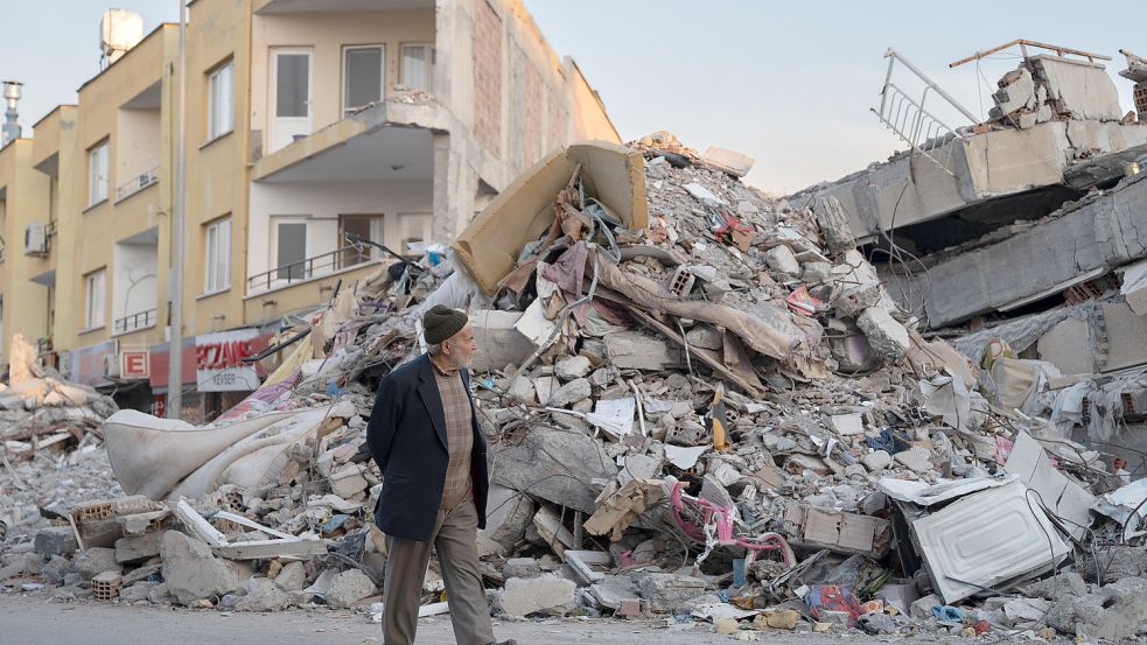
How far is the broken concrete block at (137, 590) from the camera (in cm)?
723.8
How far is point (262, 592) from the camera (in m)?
6.836
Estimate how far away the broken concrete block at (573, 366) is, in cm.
885.2
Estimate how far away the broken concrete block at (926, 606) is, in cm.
604.7
